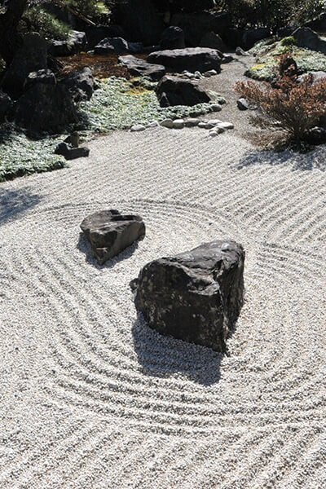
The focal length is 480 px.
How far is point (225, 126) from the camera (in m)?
11.492
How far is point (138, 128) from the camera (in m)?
11.562
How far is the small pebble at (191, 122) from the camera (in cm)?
1175.0
